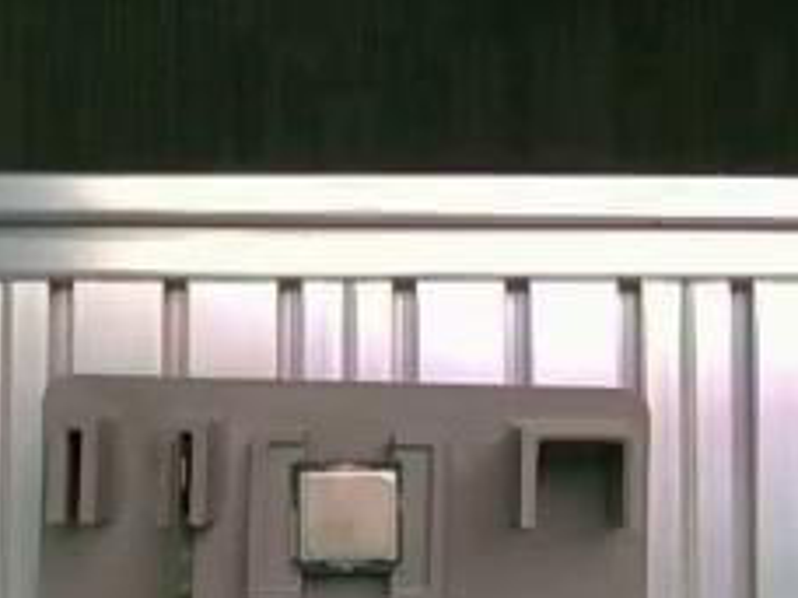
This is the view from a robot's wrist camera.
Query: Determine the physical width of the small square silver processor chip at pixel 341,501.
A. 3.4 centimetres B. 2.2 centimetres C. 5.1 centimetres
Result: A
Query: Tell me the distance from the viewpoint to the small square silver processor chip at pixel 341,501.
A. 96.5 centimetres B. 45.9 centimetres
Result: B
